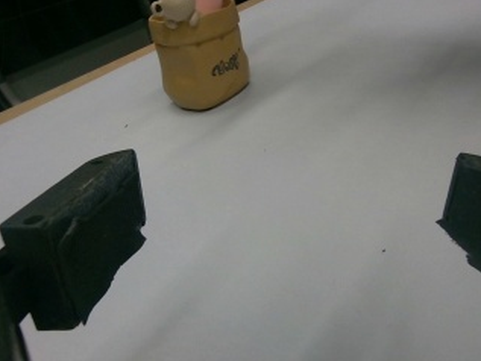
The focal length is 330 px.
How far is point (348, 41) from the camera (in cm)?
38.0
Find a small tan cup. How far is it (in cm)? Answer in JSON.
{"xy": [202, 53], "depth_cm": 27.3}
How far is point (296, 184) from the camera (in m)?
0.213
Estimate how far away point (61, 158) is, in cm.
28.0
